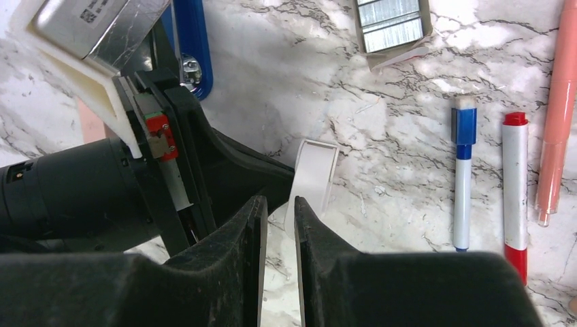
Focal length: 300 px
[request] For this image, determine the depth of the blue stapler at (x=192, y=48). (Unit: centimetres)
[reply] 21.4
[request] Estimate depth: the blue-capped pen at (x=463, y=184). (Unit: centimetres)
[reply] 19.6
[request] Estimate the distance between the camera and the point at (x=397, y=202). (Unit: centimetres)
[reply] 21.9
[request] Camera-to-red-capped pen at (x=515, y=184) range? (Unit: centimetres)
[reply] 18.7
